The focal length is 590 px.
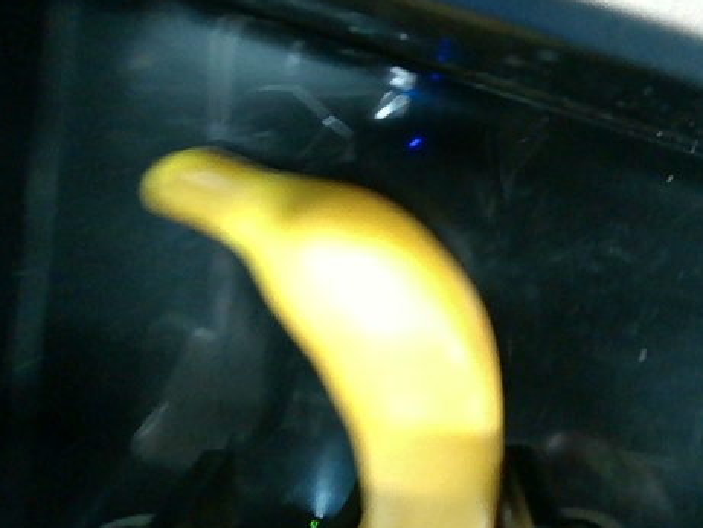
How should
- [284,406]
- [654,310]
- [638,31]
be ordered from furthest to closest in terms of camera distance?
[284,406] > [654,310] > [638,31]

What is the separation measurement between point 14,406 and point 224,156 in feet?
0.336

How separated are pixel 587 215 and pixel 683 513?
10.1 cm

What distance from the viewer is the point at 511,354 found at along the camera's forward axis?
0.161 m

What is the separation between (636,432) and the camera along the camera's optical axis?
164 millimetres

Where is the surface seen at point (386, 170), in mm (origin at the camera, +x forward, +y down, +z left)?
(149, -24, -9)

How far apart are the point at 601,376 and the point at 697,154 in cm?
6.4

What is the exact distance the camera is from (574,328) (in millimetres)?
156

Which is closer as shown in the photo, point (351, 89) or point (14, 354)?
point (351, 89)

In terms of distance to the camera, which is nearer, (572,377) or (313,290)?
(313,290)

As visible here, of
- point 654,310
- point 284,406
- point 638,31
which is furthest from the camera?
point 284,406

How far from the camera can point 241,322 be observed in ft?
0.554

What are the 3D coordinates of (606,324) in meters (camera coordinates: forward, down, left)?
(0.155, 0.016, -0.069)

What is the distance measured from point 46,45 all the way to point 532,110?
118 mm

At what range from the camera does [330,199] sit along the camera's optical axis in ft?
0.450

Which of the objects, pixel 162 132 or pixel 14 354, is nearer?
pixel 162 132

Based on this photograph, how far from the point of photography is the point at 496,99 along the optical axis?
139mm

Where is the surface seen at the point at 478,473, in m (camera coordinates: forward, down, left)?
(0.141, 0.050, -0.031)

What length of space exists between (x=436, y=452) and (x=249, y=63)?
0.338 ft

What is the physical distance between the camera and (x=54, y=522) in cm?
20.2

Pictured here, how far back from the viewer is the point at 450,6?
13.2 cm

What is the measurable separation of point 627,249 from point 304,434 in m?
0.106

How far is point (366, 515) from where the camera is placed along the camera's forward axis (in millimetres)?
154
